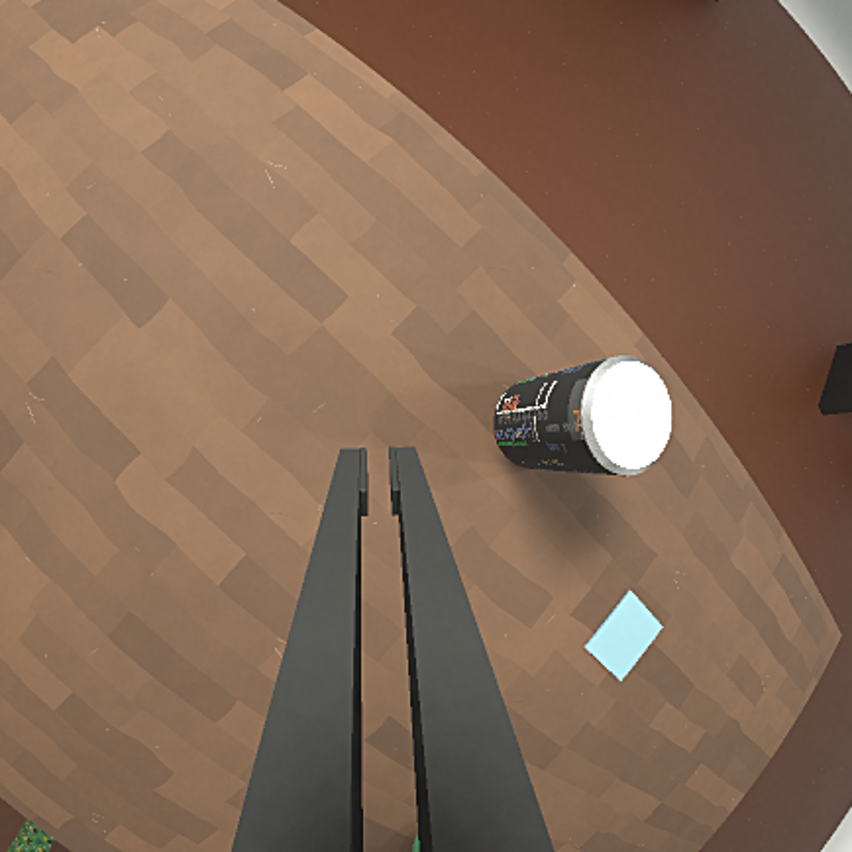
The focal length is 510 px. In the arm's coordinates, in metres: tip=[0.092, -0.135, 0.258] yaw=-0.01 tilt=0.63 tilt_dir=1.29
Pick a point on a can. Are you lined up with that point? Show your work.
Can: pixel (587, 419)
Going straight down, the gripper lands at: (314, 448)
Offset right in the image ≈ 0.129 m
Offset up in the image ≈ 0.010 m
Image right, in the arm's axes = (cos(yaw), sin(yaw)) = (cos(-0.01), sin(-0.01)) = (1.000, -0.010)
Image up, in the arm's axes = (-sin(yaw), cos(yaw)) = (0.010, 1.000)
Move = offset right × image right + offset up × image up = 0.129 × (1.000, -0.010) + 0.010 × (0.010, 1.000) = (0.129, 0.009) m
Goal = tip + move = (0.092, -0.135) + (0.129, 0.009) = (0.221, -0.126) m
Length of the move = √(0.129² + 0.009²) = 0.129 m
Lined up (within 0.02 m)? 0.129 ≥ 0.02, so no
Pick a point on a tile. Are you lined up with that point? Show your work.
Tile: pixel (625, 637)
Going straight down, the gripper lands at: (314, 448)
Offset right in the image ≈ 0.253 m
Offset up in the image ≈ -0.176 m
Image right, in the arm's axes = (cos(yaw), sin(yaw)) = (cos(-0.01), sin(-0.01)) = (1.000, -0.010)
Image up, in the arm's axes = (-sin(yaw), cos(yaw)) = (0.010, 1.000)
Move = offset right × image right + offset up × image up = 0.253 × (1.000, -0.010) + (-0.176) × (0.010, 1.000) = (0.251, -0.179) m
Goal = tip + move = (0.092, -0.135) + (0.251, -0.179) = (0.343, -0.314) m
Length of the move = √(0.251² + (-0.179)²) = 0.308 m
Lined up (within 0.02 m)? 0.308 ≥ 0.02, so no
